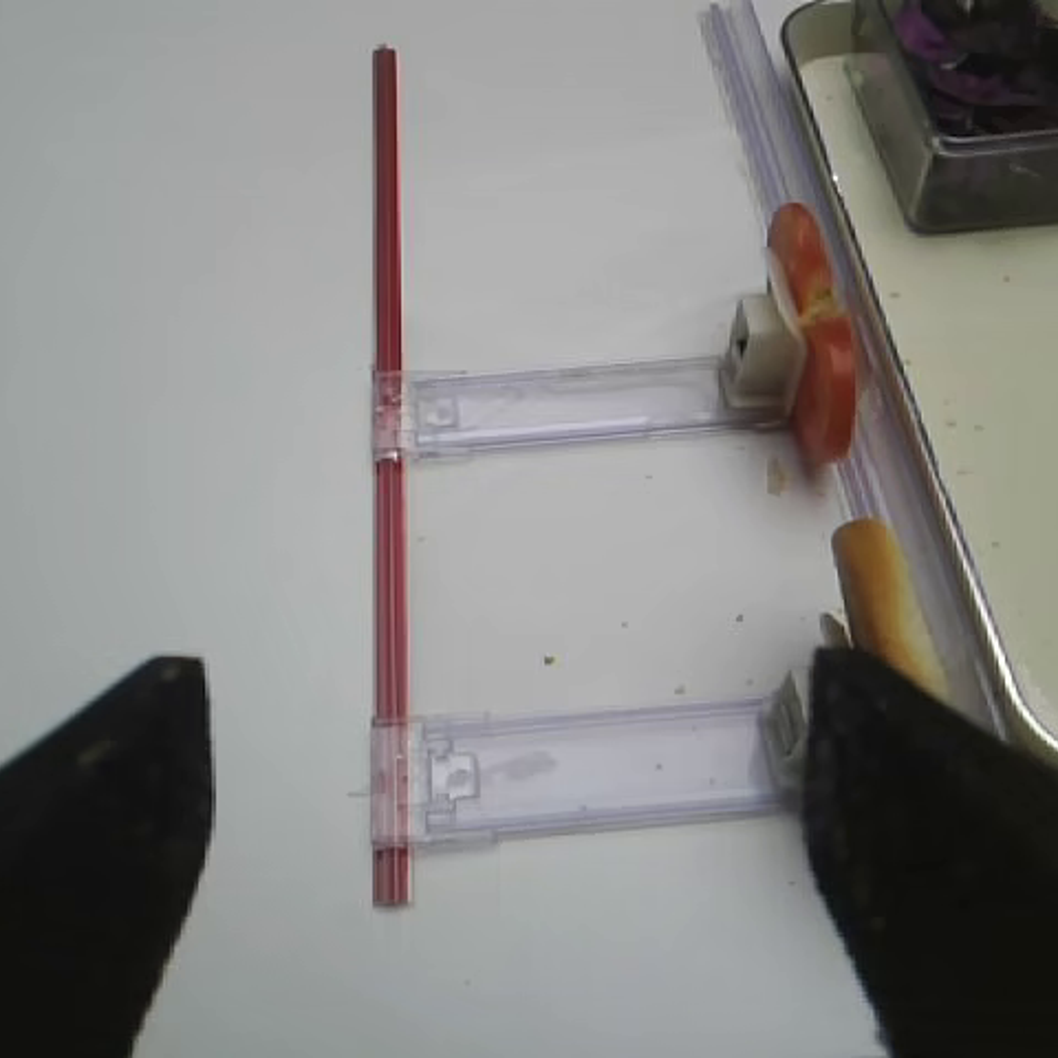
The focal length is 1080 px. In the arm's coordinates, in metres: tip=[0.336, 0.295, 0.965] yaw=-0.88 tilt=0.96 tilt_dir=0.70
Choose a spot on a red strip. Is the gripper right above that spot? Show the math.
Red strip: pixel (393, 622)
Going straight down, the gripper lands at: (511, 1003)
Offset right in the picture: about -0.039 m
Offset up in the picture: about 0.115 m
Picture right, in the arm's axes = (cos(yaw), sin(yaw)) = (cos(-0.88), sin(-0.88)) = (0.637, -0.771)
Picture up, in the arm's axes = (-sin(yaw), cos(yaw)) = (0.771, 0.637)
Move = offset right * picture right + offset up * picture up = -0.039 * (0.637, -0.771) + 0.115 * (0.771, 0.637) = (0.064, 0.103) m
Target = tip + move = (0.336, 0.295) + (0.064, 0.103) = (0.400, 0.398) m
Distance to move = sqrt(0.064^2 + 0.103^2) = 0.121 m
Lined up (within 0.02 m)? 0.121 >= 0.02, so no
